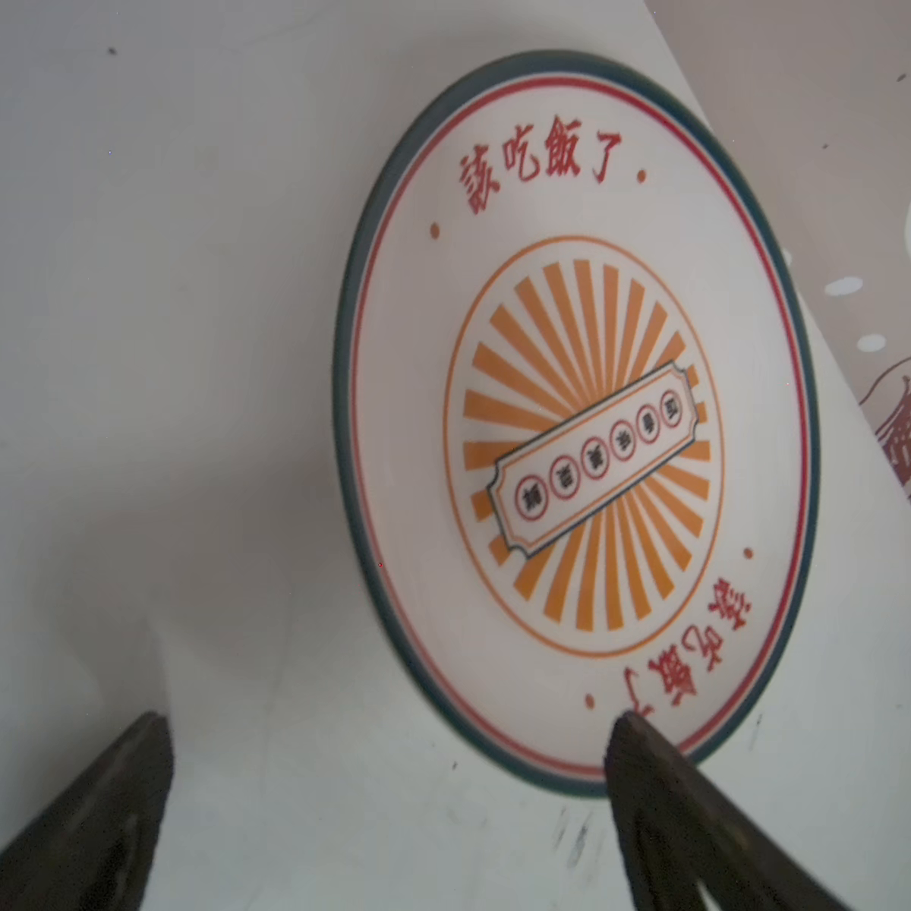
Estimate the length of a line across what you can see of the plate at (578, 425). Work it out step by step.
Real size: about 17.4 cm
Edge pixels: (553, 51), (597, 793)
Size in the image = sqrt((597 - 553)^2 + (793 - 51)^2) = 743 px
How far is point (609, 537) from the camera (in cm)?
15.1
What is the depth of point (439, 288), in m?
0.126
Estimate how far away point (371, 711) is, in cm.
11.9
